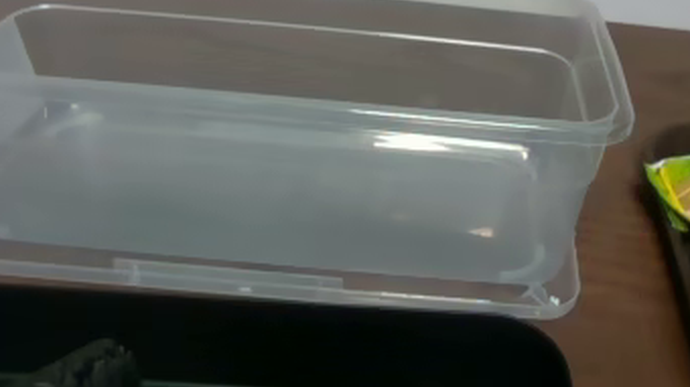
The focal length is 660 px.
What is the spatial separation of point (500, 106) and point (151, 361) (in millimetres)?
224

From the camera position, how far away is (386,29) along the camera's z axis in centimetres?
36.4

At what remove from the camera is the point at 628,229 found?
347mm

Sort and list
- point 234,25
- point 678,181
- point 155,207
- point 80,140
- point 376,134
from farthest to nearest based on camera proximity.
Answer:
point 234,25, point 678,181, point 155,207, point 80,140, point 376,134

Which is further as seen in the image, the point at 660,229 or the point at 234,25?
the point at 234,25

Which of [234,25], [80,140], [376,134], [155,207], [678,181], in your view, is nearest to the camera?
[376,134]

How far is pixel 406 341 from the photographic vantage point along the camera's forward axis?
25.8cm

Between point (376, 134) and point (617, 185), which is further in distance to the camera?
point (617, 185)

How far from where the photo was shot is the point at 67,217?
0.324 m

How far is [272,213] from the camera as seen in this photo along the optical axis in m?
0.297

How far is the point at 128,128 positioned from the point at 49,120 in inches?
1.25

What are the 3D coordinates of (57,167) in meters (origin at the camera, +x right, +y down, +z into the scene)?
(-0.119, -0.012, 0.300)

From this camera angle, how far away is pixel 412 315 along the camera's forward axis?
0.251 metres

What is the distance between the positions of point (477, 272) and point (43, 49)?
28.1cm

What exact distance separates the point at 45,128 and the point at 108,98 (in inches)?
1.47

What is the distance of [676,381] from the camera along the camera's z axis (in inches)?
10.73

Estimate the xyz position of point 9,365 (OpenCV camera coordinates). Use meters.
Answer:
(-0.129, 0.067, 0.286)

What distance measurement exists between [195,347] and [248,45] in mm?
182

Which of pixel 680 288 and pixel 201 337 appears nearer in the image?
pixel 201 337

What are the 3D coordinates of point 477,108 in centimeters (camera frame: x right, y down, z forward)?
(7.9, -5.0, 38.0)

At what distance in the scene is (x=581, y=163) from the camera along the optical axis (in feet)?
0.826

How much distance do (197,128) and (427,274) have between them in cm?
12.3

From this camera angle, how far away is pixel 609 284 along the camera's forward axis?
316 mm
